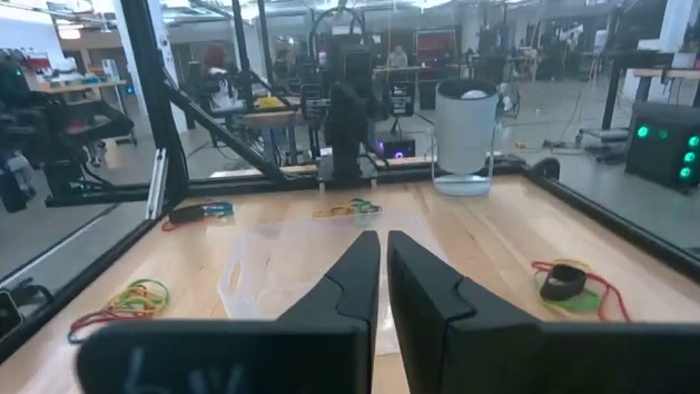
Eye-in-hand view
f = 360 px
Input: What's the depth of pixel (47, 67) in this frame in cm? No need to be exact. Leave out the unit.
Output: 354
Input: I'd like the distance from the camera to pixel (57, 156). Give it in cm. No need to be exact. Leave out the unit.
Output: 71
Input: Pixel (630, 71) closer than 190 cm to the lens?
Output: nope
